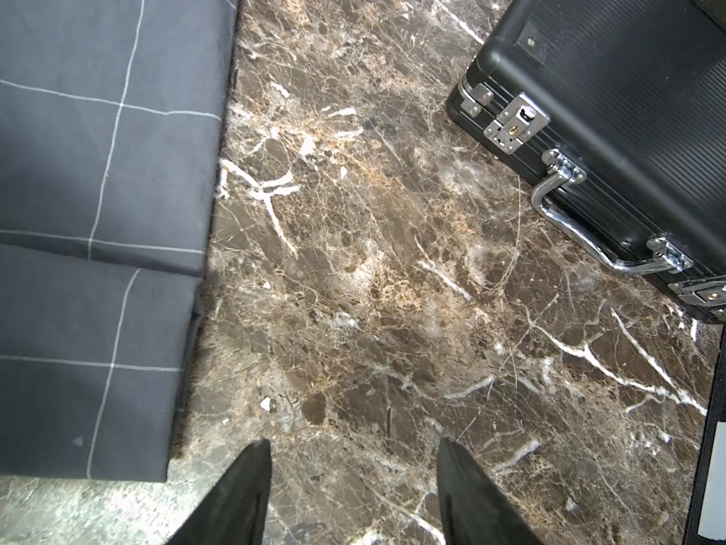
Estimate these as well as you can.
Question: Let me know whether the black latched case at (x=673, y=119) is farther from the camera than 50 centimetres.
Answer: no

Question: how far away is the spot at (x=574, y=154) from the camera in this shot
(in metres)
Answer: 0.227 metres

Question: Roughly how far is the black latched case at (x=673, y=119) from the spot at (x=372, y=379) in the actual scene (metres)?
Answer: 0.286 metres

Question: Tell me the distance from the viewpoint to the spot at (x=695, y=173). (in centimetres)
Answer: 23.5 centimetres

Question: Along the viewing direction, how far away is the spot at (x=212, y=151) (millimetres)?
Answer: 204 millimetres

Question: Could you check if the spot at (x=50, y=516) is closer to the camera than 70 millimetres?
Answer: no

